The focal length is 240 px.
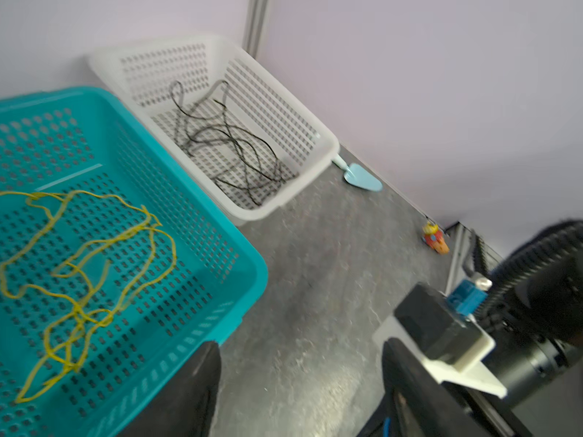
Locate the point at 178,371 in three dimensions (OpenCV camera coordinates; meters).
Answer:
(-0.036, 0.045, 0.079)

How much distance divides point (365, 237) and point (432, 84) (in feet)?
1.10

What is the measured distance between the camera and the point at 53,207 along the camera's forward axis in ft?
1.13

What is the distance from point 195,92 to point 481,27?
1.814 feet

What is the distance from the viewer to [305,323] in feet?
1.27

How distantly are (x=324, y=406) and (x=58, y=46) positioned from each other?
61.8 cm

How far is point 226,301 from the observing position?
32.6 centimetres

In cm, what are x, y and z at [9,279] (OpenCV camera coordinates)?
(-32.7, 6.6, 29.6)

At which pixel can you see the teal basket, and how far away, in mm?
[186,197], 318 mm

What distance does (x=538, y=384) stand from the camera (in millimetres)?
164

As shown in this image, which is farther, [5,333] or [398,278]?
[398,278]

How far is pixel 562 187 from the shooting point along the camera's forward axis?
0.49 meters

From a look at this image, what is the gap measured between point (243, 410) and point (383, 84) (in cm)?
63.3

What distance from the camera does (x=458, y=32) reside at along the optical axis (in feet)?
1.46

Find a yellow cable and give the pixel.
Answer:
(112,241)

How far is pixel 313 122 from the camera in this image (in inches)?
18.30

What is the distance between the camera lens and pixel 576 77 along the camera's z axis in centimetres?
39.6

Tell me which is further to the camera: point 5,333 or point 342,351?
point 342,351
